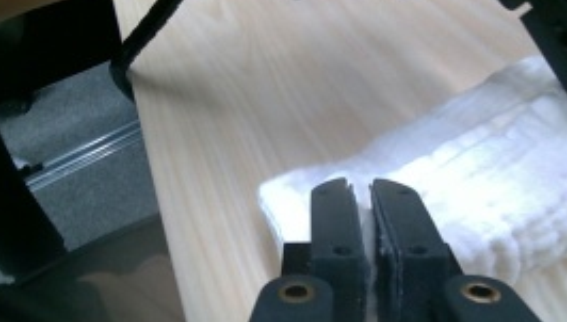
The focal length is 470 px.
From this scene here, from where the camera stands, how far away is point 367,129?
0.750ft

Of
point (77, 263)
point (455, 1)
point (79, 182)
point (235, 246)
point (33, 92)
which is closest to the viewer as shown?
point (235, 246)

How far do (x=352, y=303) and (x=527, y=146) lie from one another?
0.098 meters

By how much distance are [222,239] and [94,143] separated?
130.8 cm

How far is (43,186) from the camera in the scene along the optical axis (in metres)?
1.344

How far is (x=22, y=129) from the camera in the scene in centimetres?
157.4

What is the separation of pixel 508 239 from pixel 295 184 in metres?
0.107

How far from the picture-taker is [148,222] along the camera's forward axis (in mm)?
440

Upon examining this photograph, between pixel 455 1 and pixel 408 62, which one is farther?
pixel 455 1

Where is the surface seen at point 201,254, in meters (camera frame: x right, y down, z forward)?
(-0.036, 0.042, 0.207)

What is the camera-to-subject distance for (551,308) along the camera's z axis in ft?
0.486

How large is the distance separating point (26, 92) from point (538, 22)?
1.750 metres

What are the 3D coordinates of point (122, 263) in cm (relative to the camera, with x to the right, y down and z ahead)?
(-13.8, 8.9, 40.6)

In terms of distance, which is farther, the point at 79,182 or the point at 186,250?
the point at 79,182

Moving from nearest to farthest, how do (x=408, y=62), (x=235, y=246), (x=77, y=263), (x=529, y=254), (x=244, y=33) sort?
(x=529, y=254)
(x=235, y=246)
(x=408, y=62)
(x=244, y=33)
(x=77, y=263)

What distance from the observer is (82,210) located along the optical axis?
123.9cm

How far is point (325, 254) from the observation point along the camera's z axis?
77mm

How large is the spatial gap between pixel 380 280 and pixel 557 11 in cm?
9.6

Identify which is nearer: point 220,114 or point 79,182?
point 220,114

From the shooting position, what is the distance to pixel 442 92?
23.1cm

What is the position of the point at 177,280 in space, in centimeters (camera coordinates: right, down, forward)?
(-4.5, 5.2, 20.1)

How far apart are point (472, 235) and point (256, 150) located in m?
0.140

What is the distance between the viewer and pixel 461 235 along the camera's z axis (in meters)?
0.119
